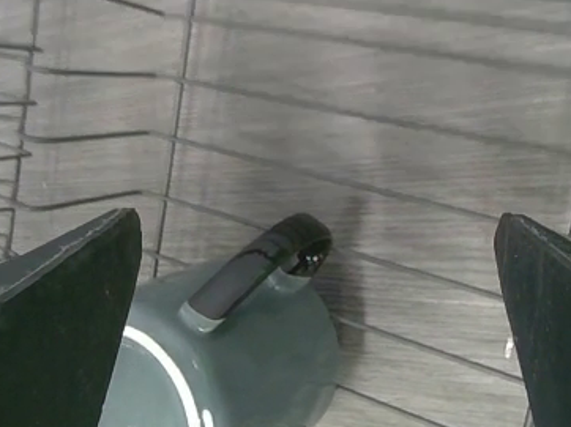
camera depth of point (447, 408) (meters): 0.279
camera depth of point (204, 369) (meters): 0.205
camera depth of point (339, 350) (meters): 0.291
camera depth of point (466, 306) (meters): 0.269
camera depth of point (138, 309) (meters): 0.213
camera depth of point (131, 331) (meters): 0.212
